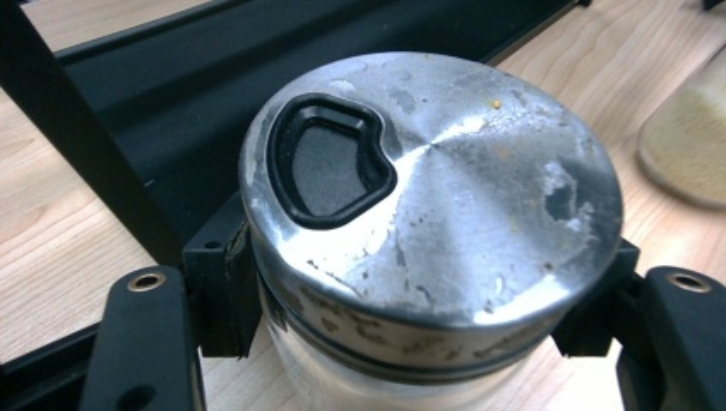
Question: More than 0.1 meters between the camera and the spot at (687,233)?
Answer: Yes.

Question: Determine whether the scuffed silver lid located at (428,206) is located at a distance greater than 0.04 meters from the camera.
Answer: Yes.

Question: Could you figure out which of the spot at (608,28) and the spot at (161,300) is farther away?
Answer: spot at (608,28)

